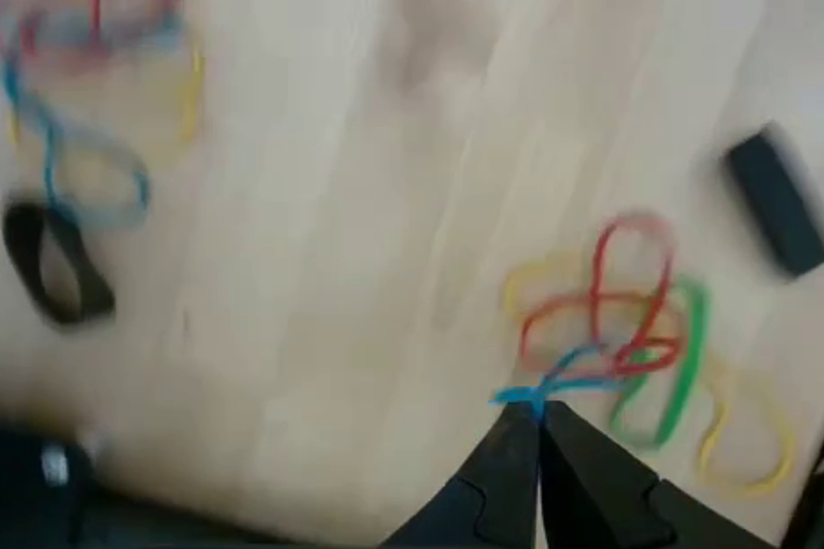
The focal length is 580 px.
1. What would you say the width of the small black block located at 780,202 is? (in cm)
Looks like 2.1 centimetres.
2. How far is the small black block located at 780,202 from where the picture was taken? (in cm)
It's 22.2 centimetres away.
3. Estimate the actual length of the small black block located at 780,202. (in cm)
Around 5.7 centimetres long.
